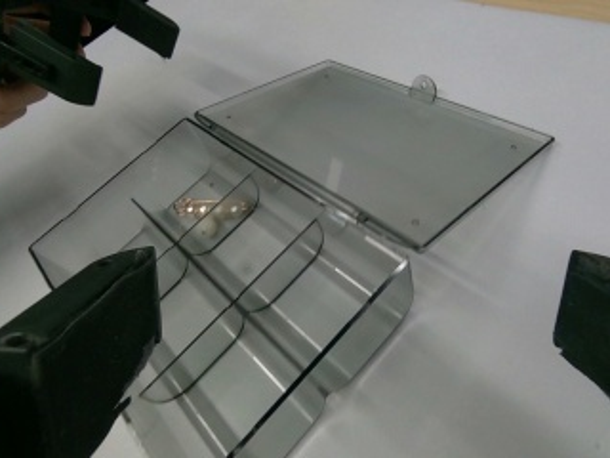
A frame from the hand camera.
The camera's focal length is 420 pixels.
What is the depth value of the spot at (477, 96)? 0.268 meters, roughly.
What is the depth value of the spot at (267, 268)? 0.232 meters, roughly.
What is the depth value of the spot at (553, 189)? 0.213 meters, roughly.
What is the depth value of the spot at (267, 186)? 0.237 meters, roughly.
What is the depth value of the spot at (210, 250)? 0.258 meters, roughly.
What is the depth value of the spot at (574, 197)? 0.207 meters, roughly.
